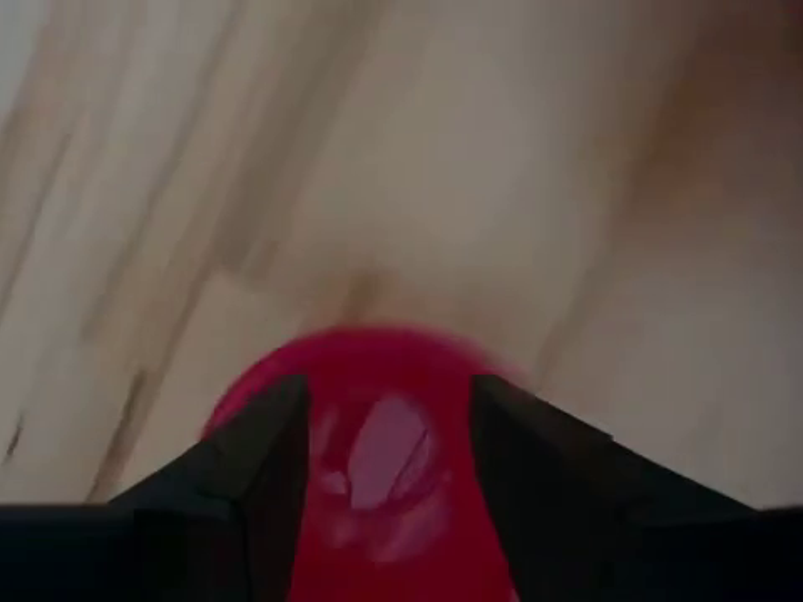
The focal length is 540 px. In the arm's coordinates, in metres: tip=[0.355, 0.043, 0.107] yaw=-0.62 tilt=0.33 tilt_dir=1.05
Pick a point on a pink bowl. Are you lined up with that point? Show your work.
Pink bowl: pixel (382, 425)
Where the gripper would land: (390, 357)
Offset right in the image ~ -0.003 m
Offset up in the image ~ -0.025 m
Image right, in the arm's axes = (cos(yaw), sin(yaw)) = (cos(-0.62), sin(-0.62)) = (0.814, -0.581)
Image up, in the arm's axes = (-sin(yaw), cos(yaw)) = (0.581, 0.814)
Move = offset right * image right + offset up * image up = -0.003 * (0.814, -0.581) + (-0.025) * (0.581, 0.814) = (-0.017, -0.019) m
New position = tip + move = (0.355, 0.043) + (-0.017, -0.019) = (0.338, 0.024) m
Length of the move = sqrt((-0.017)**2 + (-0.019)**2) = 0.025 m
Lined up (within 0.02 m)? 0.025 >= 0.02, so no
